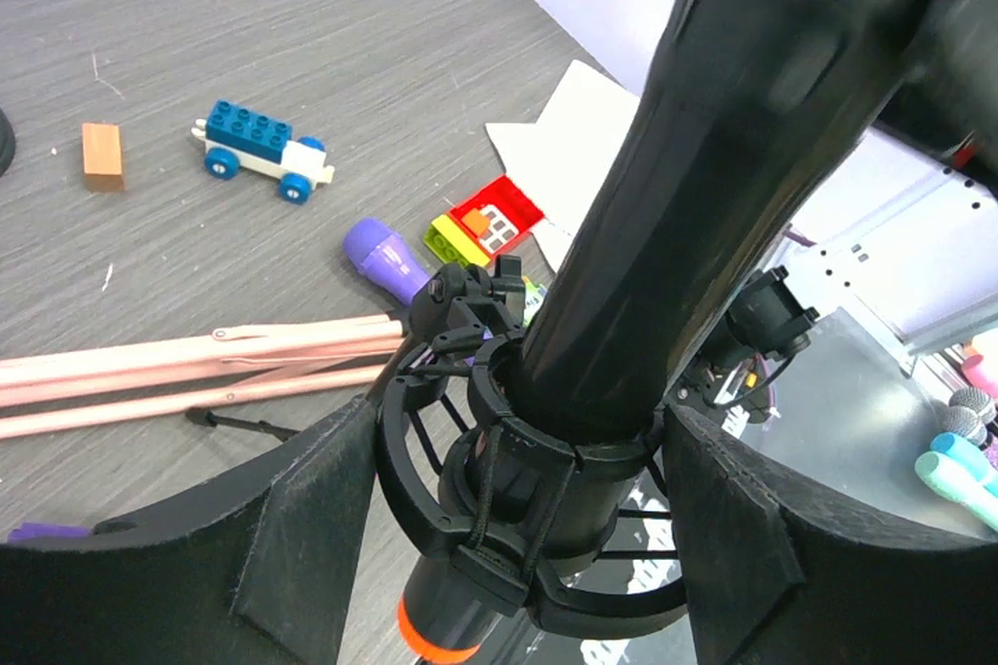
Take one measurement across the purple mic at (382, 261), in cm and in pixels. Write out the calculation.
Physical size: about 4.5 cm
Endpoints: (370, 279), (401, 238)
Size in the image = sqrt((401 - 370)^2 + (279 - 238)^2) = 51 px
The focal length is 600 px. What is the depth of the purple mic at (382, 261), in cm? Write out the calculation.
Distance = focal length * physical size / size in the image = 600 * 4.5 / 51 = 52.9 cm
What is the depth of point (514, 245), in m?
0.629
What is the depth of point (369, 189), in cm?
59.4
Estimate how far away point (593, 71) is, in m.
0.832
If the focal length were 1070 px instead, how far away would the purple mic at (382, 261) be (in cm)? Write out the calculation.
Distance = focal length * physical size / size in the image = 1070 * 4.5 / 51 = 94.4 cm
